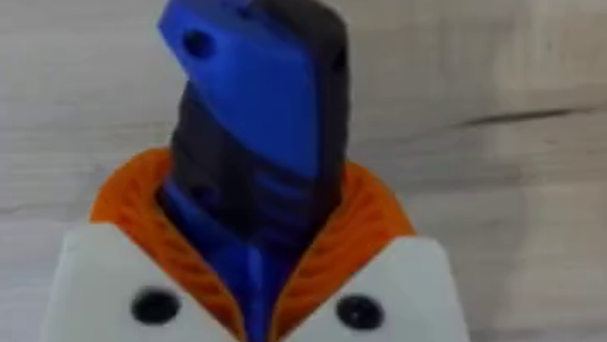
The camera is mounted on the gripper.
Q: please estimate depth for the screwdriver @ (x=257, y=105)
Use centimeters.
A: The screwdriver @ (x=257, y=105) has a depth from the camera of 16.3 centimeters.
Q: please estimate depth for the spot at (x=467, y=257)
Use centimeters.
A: In this image, the depth of the spot at (x=467, y=257) is roughly 31.3 centimeters.
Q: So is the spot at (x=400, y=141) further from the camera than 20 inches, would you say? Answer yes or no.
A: No.
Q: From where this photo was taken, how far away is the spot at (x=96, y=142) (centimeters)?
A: The range from the camera to the spot at (x=96, y=142) is 28.0 centimeters.
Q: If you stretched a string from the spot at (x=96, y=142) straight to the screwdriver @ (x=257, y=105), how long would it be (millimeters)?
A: The straight-line distance between the spot at (x=96, y=142) and the screwdriver @ (x=257, y=105) is 144 millimeters.
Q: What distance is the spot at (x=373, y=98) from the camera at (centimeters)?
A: The spot at (x=373, y=98) appears at a camera distance of 28.2 centimeters.
